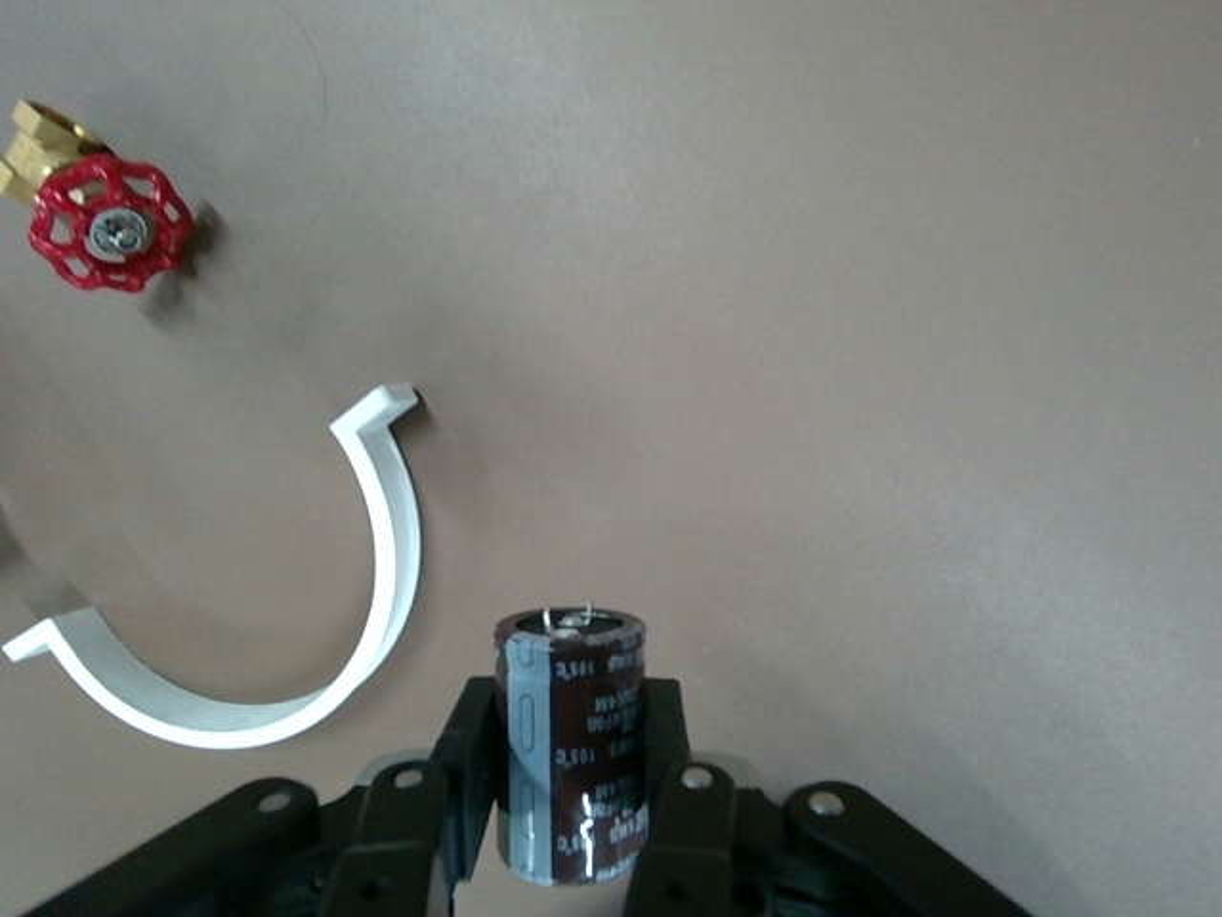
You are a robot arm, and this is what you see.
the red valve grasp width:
4.7 centimeters
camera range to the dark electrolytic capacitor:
13.0 centimeters
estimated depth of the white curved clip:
29.8 centimeters
